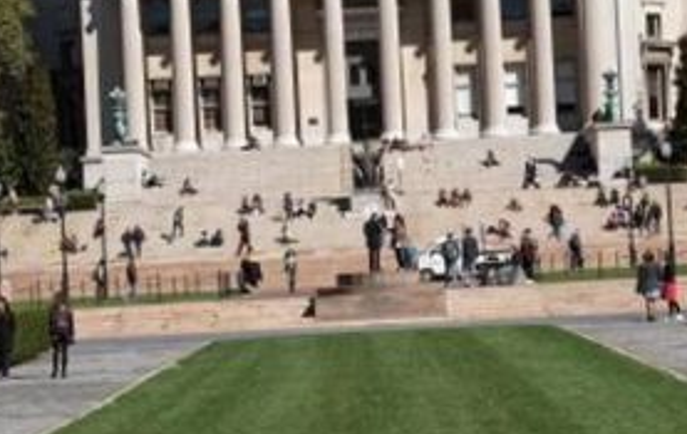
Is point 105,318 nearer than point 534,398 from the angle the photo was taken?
No

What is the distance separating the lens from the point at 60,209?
258ft

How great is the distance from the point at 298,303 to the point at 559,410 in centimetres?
3270

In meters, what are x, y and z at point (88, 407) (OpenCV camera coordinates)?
(-3.63, 2.71, 35.04)

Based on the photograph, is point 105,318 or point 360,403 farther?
point 105,318

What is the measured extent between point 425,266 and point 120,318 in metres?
12.0

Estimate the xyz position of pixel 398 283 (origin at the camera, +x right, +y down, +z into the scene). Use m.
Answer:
(1.39, 1.70, 62.53)

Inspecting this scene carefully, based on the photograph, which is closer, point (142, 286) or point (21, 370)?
point (21, 370)

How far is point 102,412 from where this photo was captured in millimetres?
33506

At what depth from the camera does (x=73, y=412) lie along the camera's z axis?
3439cm

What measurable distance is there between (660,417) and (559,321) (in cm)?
2808

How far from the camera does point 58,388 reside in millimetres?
40740

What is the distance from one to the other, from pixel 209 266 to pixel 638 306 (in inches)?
802

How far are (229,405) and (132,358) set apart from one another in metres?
16.1

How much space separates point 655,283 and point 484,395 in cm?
2384

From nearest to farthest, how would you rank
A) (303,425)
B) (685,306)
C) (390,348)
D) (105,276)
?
1. (303,425)
2. (390,348)
3. (685,306)
4. (105,276)

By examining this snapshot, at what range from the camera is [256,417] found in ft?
101

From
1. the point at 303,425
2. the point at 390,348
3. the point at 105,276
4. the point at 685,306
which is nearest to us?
the point at 303,425

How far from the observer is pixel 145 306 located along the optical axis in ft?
207

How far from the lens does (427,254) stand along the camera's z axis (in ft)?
242

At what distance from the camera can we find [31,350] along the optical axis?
51908 mm

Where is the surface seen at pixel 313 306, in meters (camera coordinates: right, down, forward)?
(-0.75, 2.24, 61.86)

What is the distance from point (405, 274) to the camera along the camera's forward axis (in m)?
66.1
